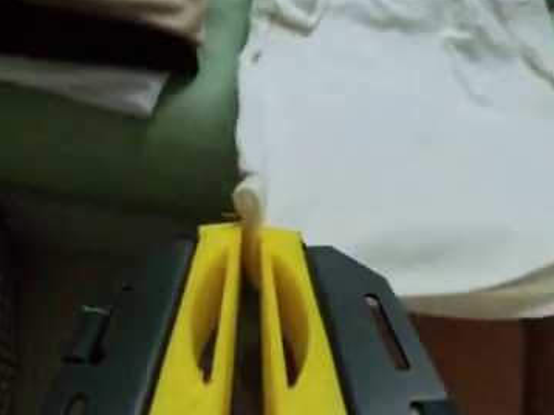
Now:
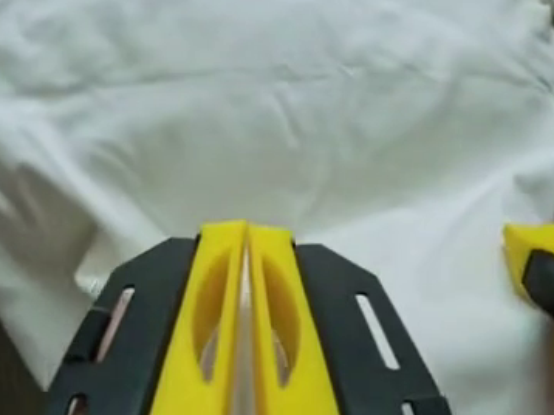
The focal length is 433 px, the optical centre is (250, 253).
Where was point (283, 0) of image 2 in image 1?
[437, 72]
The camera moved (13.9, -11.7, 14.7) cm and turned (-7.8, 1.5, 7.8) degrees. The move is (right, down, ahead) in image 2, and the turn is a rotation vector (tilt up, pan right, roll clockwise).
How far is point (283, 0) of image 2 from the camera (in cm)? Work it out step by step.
Match in image 1: (437, 72)
Lens distortion: too large to triangulate
Depth by eye ≈ 24.9 cm
